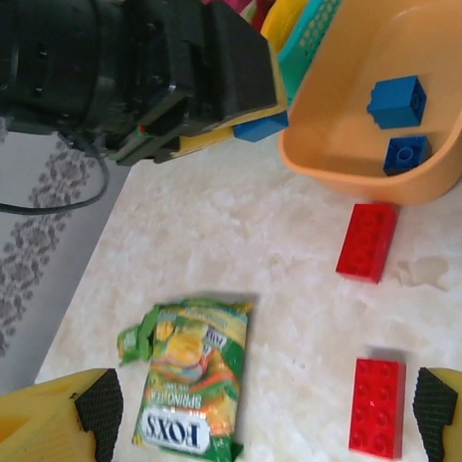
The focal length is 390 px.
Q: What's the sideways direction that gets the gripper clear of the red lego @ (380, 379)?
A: left
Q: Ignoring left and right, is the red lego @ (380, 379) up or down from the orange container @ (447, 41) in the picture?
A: down
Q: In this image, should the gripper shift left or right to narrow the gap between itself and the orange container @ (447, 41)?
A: right
